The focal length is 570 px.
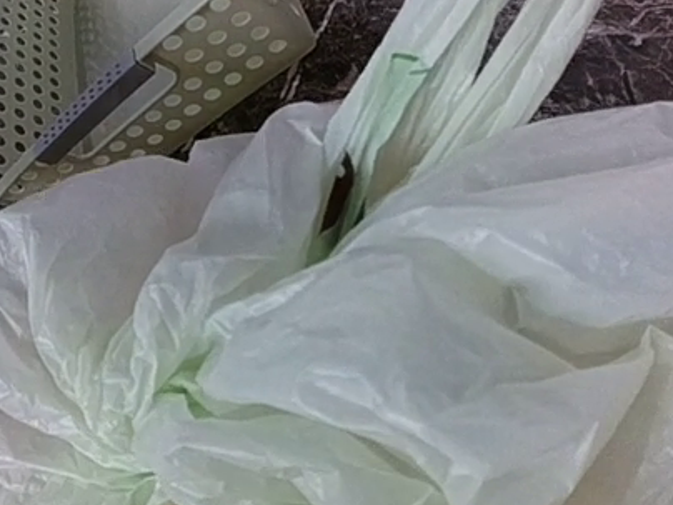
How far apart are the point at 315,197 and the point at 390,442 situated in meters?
0.049

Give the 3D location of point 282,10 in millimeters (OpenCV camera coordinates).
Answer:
(-26, -115, 256)

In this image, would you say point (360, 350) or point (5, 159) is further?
point (5, 159)

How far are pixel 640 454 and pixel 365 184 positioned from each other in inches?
4.05

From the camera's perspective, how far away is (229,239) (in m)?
0.102

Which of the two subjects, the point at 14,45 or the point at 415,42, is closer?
the point at 415,42

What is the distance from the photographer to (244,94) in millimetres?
299

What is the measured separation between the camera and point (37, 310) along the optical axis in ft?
0.315

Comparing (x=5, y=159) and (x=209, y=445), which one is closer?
(x=209, y=445)

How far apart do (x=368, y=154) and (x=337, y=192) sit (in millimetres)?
10

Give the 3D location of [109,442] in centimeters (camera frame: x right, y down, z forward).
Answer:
(-4.1, 3.4, 9.4)

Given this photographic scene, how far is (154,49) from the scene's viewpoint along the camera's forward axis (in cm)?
22.9

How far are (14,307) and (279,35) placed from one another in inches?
8.17

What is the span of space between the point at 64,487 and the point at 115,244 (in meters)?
0.052

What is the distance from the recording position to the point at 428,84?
4.14 inches

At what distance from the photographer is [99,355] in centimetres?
9.6

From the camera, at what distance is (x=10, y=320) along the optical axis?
0.322 feet

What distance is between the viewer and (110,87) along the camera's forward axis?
9.36 inches

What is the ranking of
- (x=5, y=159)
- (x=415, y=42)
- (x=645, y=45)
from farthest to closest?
(x=5, y=159) > (x=645, y=45) > (x=415, y=42)

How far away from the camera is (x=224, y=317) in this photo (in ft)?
0.305

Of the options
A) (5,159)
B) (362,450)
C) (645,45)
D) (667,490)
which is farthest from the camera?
(5,159)

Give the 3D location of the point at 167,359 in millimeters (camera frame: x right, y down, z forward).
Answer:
(-29, 18, 93)
